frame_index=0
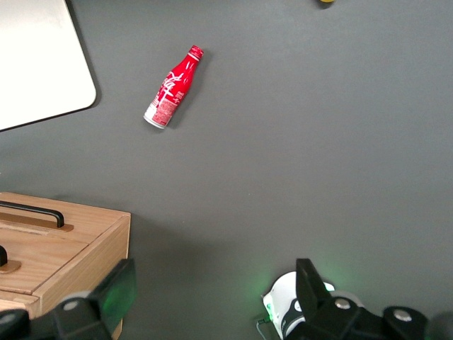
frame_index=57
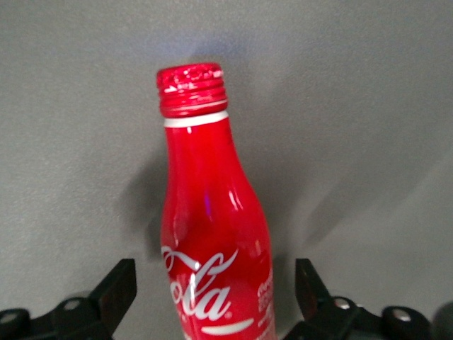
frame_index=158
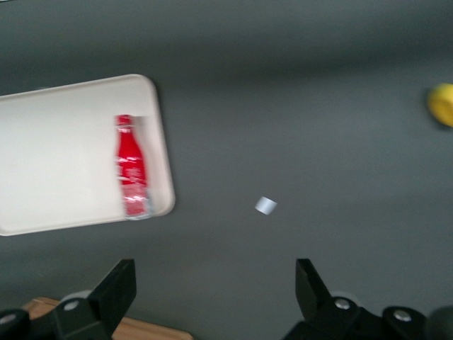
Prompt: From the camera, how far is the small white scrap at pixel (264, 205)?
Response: about 53.6 cm

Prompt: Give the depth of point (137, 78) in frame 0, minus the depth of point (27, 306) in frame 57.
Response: 45.9 cm

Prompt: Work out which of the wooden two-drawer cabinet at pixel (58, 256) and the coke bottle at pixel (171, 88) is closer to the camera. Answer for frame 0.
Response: the wooden two-drawer cabinet

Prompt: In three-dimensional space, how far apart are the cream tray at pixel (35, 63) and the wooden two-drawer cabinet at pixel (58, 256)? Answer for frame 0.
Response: about 44.1 cm

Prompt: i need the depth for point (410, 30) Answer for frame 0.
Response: about 57.7 cm

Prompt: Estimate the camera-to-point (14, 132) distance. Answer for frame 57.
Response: about 12.9 cm

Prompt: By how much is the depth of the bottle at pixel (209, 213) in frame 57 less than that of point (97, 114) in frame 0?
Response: 52.6 cm

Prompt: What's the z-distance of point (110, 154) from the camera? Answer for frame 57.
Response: about 13.7 cm

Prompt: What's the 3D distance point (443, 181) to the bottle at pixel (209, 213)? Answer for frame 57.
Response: about 15.0 cm

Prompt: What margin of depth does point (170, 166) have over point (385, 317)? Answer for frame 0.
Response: about 56.4 cm

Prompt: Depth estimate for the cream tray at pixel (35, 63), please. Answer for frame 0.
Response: about 61.3 cm

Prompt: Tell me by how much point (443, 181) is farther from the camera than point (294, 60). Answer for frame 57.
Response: about 3.0 cm

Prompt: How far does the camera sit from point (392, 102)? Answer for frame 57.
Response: about 14.7 cm

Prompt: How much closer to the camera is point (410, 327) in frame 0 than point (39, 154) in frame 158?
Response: 45.1 cm

